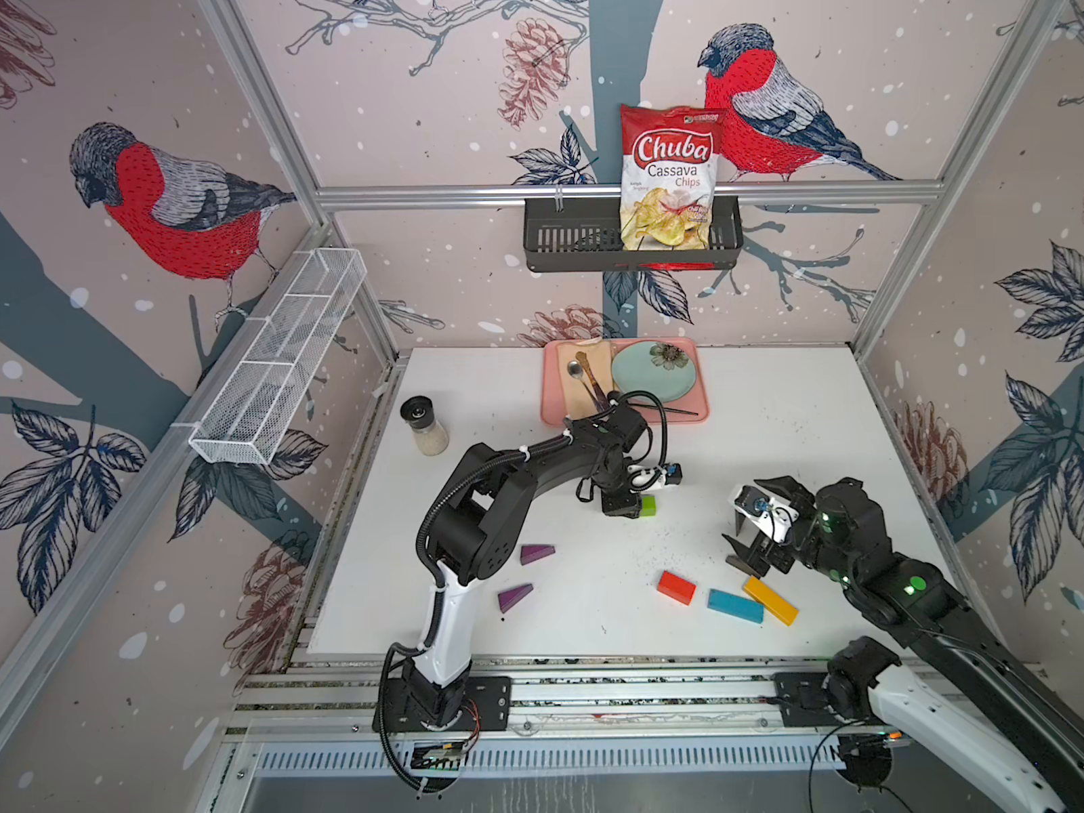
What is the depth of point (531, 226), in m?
0.95
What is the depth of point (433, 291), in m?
1.14
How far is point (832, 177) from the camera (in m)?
0.94
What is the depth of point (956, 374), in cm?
94.0
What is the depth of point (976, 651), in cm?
48.3
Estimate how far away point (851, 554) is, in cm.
56.4
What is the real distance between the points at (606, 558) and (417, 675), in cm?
35.7
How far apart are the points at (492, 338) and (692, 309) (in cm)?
50.3
